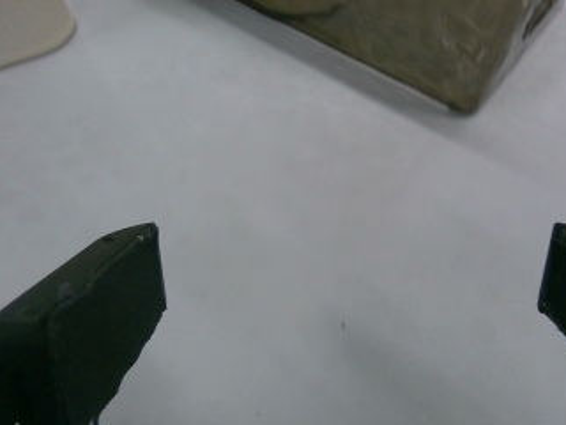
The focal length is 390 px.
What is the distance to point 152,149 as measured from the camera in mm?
212

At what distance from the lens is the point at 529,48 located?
9.22 inches

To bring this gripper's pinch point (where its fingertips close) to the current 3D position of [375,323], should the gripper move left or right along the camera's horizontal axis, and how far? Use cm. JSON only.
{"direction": "right", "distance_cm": 2.0}

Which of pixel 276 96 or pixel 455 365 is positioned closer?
pixel 455 365

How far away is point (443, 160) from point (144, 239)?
0.536ft

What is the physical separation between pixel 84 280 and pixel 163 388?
10.3 cm

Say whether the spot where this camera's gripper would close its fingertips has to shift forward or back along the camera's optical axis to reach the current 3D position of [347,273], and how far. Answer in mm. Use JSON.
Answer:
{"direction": "forward", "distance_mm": 57}

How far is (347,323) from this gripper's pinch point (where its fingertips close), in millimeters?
62

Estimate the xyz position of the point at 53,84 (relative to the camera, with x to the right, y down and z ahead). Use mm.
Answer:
(-138, -78, 244)

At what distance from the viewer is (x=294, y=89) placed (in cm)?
22.8

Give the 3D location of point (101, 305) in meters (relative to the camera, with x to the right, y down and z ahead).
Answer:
(-0.031, 0.016, 0.068)

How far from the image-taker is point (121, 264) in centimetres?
7.4

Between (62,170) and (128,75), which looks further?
(128,75)

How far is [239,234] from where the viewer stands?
18.2 cm

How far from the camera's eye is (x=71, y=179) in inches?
8.11

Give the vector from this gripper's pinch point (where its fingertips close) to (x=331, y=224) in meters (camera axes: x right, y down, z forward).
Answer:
(0.005, -0.001, 0.070)

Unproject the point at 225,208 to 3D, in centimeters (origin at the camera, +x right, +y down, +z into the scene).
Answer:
(-2.7, -0.2, 19.0)

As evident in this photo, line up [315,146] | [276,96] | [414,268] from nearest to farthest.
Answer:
[414,268] < [315,146] < [276,96]

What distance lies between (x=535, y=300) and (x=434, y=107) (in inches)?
4.57

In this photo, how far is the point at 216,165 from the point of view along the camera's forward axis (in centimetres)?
20.4

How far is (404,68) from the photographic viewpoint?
213 millimetres

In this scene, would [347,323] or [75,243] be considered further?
[75,243]

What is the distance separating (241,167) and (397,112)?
0.093 metres

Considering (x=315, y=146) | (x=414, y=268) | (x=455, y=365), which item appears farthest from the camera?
(x=315, y=146)

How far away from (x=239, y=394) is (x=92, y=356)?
0.309 feet

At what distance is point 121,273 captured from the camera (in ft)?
0.242

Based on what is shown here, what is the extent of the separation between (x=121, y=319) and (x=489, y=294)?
14.7cm
